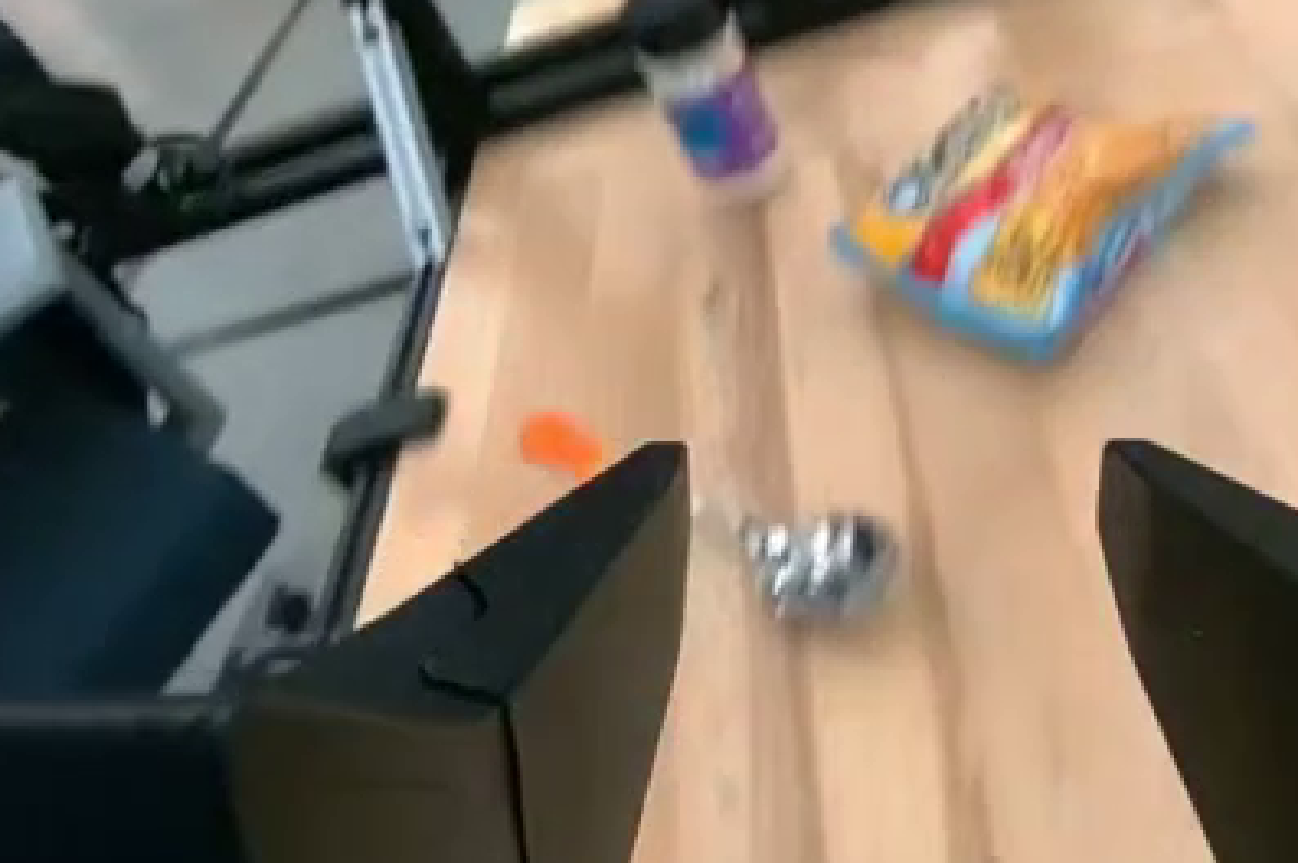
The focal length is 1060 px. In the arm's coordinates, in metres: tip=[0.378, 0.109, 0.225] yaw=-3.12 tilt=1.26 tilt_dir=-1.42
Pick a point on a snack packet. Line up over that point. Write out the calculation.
Snack packet: pixel (1038, 210)
Going straight down, the gripper lands: below the picture
Offset right in the picture ≈ 0.025 m
Offset up in the picture ≈ 0.256 m
Picture right, in the arm's axes = (cos(yaw), sin(yaw)) = (cos(-3.12), sin(-3.12)) = (-1.000, -0.022)
Picture up, in the arm's axes = (-sin(yaw), cos(yaw)) = (0.022, -1.000)
Move = offset right × picture right + offset up × picture up = 0.025 × (-1.000, -0.022) + 0.256 × (0.022, -1.000) = (-0.019, -0.257) m
Target = tip + move = (0.378, 0.109) + (-0.019, -0.257) = (0.359, -0.148) m
Length of the move = √((-0.019)² + (-0.257)²) = 0.258 m
Lined up already (within 0.02 m)? 0.258 ≥ 0.02, so no
